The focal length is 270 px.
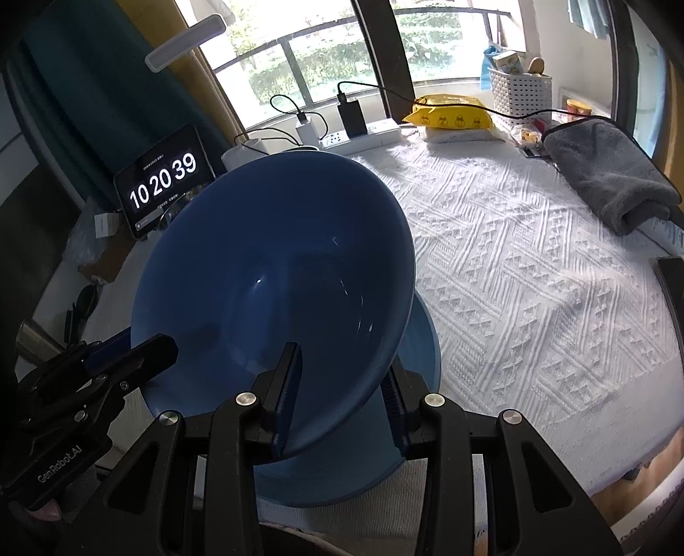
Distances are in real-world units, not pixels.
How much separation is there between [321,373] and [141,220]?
57.9 centimetres

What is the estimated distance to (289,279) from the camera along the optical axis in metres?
0.18

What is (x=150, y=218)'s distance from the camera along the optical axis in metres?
0.47

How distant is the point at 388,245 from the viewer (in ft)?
0.37

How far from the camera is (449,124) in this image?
0.35 metres

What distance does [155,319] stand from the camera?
138mm

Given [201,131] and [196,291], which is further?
[201,131]

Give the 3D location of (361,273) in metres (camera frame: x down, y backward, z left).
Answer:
(-0.003, -0.148, -0.011)

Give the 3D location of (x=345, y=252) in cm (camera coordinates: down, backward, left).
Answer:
(-1.5, -15.6, -0.2)

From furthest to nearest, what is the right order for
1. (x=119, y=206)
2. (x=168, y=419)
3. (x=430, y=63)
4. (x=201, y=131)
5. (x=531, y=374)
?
(x=430, y=63), (x=119, y=206), (x=201, y=131), (x=531, y=374), (x=168, y=419)

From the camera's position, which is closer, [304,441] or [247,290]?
[304,441]

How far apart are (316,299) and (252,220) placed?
69mm

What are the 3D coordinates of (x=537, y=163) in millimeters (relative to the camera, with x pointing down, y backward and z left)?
(-168, -282, -286)

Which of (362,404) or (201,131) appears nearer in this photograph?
(362,404)

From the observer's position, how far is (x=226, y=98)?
1.400ft

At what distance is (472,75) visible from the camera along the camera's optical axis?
1439 millimetres

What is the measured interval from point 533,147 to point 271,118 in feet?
6.47

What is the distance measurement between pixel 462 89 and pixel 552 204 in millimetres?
1988

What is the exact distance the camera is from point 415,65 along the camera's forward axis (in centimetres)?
143.0

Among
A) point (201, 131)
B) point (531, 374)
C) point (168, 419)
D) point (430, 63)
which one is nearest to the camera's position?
point (168, 419)

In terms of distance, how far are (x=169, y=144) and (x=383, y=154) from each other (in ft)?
1.48

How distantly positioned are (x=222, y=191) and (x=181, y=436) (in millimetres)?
150

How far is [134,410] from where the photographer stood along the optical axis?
21.8 centimetres
